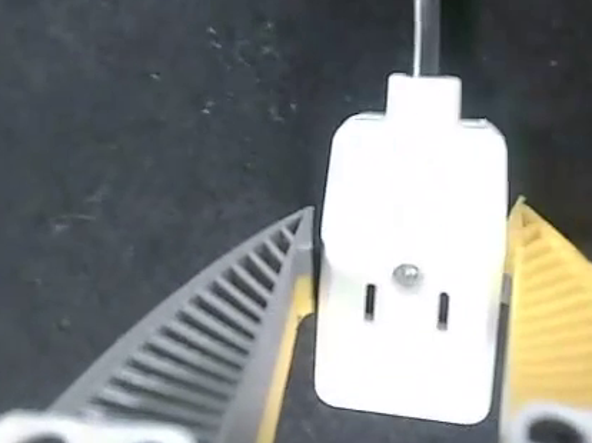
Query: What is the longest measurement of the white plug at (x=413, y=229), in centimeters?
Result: 6 cm
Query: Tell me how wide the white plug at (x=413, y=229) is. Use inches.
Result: 1 in
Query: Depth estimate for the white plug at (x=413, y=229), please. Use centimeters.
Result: 11 cm
